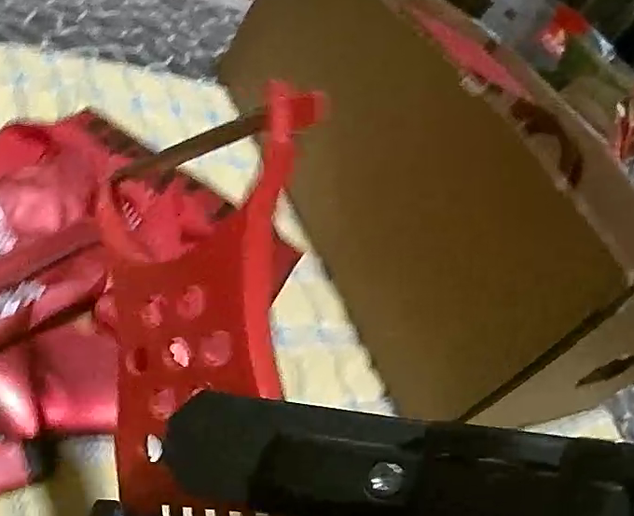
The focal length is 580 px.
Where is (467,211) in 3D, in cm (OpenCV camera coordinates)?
(7.0, -2.3, 26.3)

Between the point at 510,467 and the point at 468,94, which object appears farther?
the point at 468,94

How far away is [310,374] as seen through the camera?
272 mm

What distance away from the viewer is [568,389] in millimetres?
305

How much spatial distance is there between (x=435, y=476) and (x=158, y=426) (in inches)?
2.44

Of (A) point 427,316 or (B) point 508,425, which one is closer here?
(A) point 427,316

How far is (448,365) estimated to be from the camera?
266mm

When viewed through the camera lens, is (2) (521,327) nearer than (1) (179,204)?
Yes

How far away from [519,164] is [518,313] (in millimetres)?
64

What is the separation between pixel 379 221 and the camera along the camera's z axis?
30.6 centimetres

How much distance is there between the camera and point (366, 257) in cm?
31.4

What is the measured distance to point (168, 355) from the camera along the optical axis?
0.366ft

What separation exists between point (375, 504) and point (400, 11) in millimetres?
287

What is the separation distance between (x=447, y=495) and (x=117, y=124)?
0.293 metres

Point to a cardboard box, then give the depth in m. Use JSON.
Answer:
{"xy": [453, 237], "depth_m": 0.268}

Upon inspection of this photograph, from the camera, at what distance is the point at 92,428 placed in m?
0.183

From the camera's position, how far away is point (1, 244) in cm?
18.9

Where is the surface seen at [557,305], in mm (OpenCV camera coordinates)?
(100, 16, 225)
